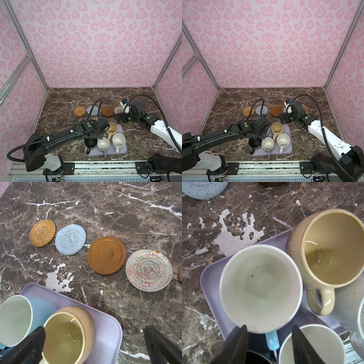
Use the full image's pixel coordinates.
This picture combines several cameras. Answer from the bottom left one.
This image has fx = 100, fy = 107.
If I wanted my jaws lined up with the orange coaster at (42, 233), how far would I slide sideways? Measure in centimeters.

The side offset from the fingertips to the orange coaster at (42, 233) works out to 18.2 centimeters left.

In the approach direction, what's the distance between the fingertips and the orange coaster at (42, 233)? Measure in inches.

In the gripper's forward direction, the gap from the tips to the orange coaster at (42, 233) measures 13.0 inches.

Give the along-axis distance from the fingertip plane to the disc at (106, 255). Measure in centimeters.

The remaining forward travel before the fingers are even with the disc at (106, 255) is 21.8 centimeters.

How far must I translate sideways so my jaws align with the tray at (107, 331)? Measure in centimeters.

The arm's lateral step to align the jaws with the tray at (107, 331) is 3.3 centimeters right.

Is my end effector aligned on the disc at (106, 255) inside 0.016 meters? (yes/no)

no

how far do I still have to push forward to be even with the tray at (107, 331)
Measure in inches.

The gripper's remaining advance to be level with the tray at (107, 331) is 3.7 inches.

